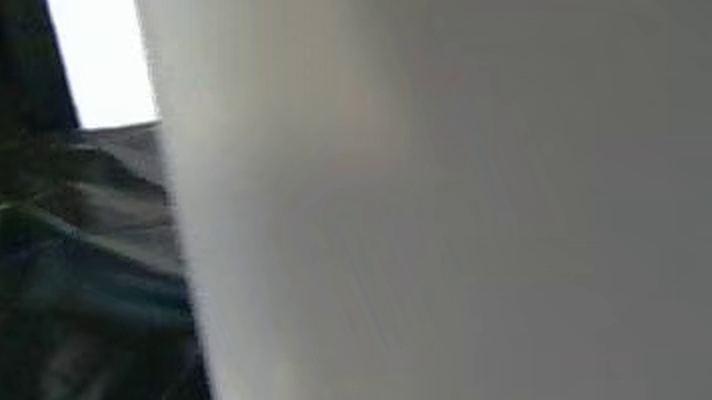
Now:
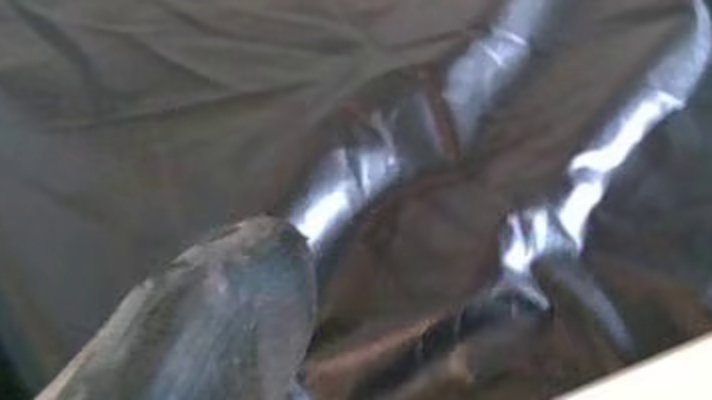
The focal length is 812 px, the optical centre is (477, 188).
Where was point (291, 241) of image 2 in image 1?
on the gripper
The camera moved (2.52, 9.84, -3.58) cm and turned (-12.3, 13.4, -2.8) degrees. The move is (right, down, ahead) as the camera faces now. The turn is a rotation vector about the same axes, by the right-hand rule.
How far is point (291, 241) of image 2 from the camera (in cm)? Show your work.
Match in image 1: it moves with the camera, so can't triangulate
Depth by eye ≈ 9.6 cm
